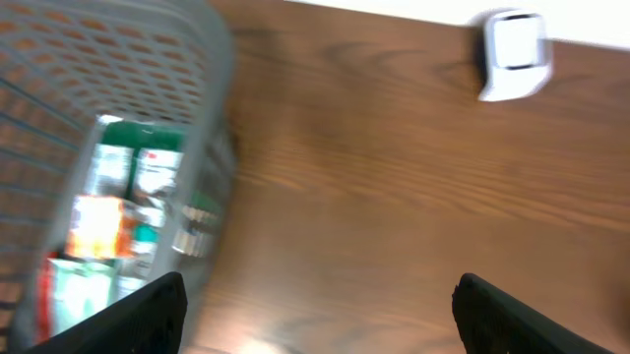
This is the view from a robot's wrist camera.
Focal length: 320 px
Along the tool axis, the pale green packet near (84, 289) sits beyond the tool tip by 22.6 cm.
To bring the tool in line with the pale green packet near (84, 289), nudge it left.
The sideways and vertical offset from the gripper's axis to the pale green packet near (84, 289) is 29.6 cm left and 23.3 cm down.
